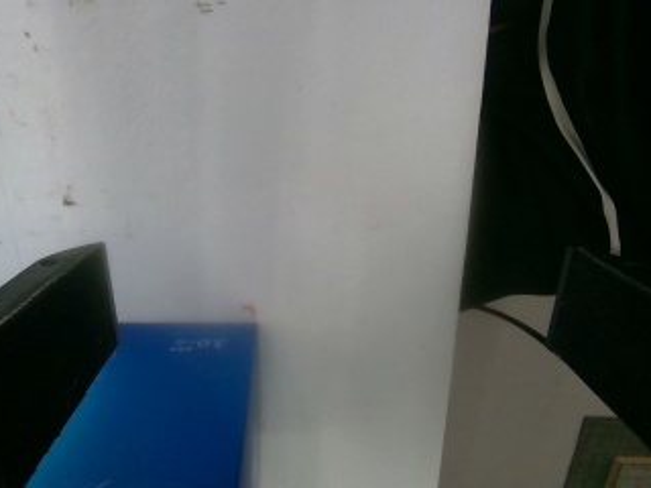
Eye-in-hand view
Of the point at [186, 159] and the point at [493, 428], the camera is closer to the point at [186, 159].
Weighing the point at [529, 403] against the point at [464, 106] for camera distance, the nearer is the point at [464, 106].
The range from the camera to the point at [112, 51] is 24.4 cm.
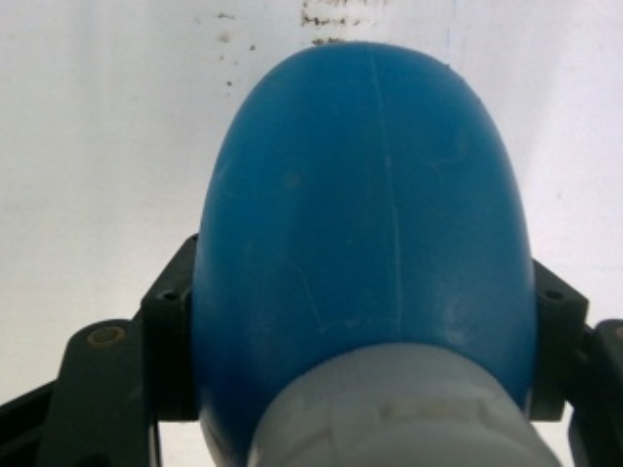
Of the point at [215, 314] and the point at [18, 318], the camera is closer to the point at [215, 314].
Weighing the point at [39, 302] against the point at [207, 288] for camera distance, the nearer is the point at [207, 288].
The range from the camera to the point at [12, 327] is 25.1 cm.
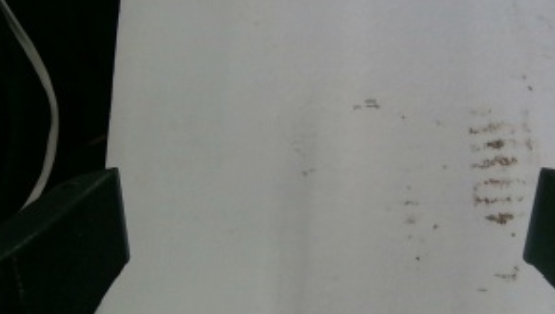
The range from the camera to the point at [313, 286] is 23.6 cm.
